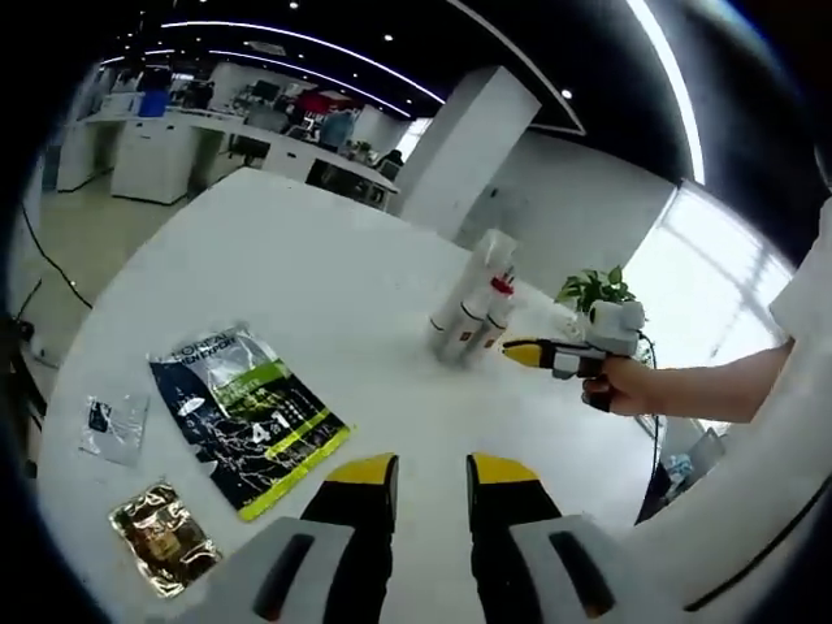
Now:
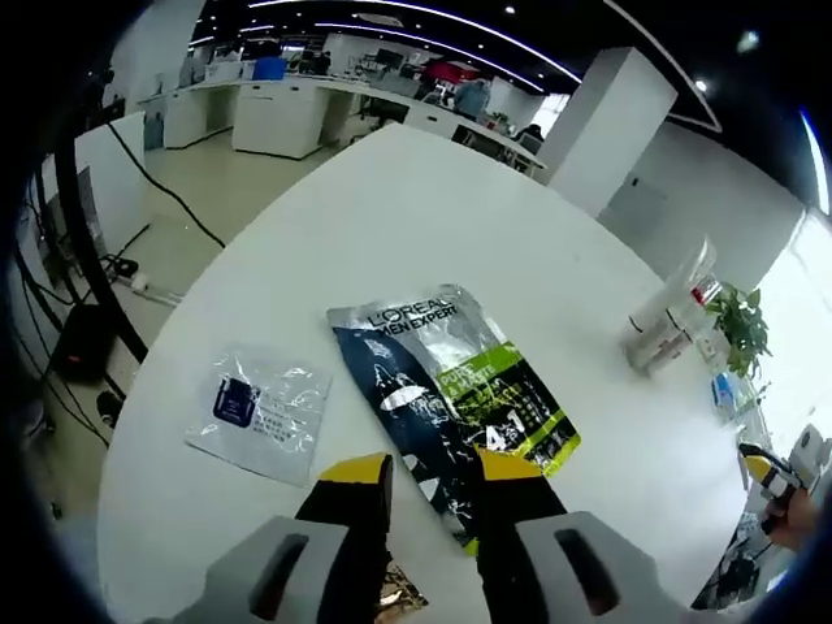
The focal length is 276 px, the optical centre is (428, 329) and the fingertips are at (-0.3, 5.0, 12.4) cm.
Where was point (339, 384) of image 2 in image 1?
[155, 400]
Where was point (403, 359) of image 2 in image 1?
[193, 381]
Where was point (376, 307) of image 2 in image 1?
[180, 346]
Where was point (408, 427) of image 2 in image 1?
[195, 426]
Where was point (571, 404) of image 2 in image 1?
[344, 403]
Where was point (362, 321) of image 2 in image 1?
[169, 357]
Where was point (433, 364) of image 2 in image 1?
[213, 382]
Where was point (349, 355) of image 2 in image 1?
[160, 381]
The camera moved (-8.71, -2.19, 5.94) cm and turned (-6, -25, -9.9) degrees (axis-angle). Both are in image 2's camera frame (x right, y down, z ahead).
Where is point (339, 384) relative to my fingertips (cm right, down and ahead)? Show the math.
Match in image 1: (155, 400)
Lens distortion: too large to triangulate
Depth ≈ 13.0 cm
Right of the camera ≈ -4.4 cm
Down from the camera ≈ 2.7 cm
From the fingertips = (right, down, depth) - fingertips = (-4.4, 2.7, 13.0) - (-0.3, 5.0, 12.4) = (-4.1, -2.3, 0.6) cm
Would closing now pinch that exact spot? no
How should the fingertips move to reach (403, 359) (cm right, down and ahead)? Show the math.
Match in image 1: (193, 381)
Lens distortion: too large to triangulate
Depth ≈ 15.2 cm
Right of the camera = (x - centre x) × depth / focal length = (403 - 428) × 15.2 / 276 = -1.4 cm
Down from the camera = (y - centre y) × depth / focal length = (359 - 329) × 15.2 / 276 = 1.7 cm
From the fingertips = (right, down, depth) - fingertips = (-1.4, 1.7, 15.2) - (-0.3, 5.0, 12.4) = (-1.1, -3.3, 2.8) cm
Would closing now pinch that exact spot? no
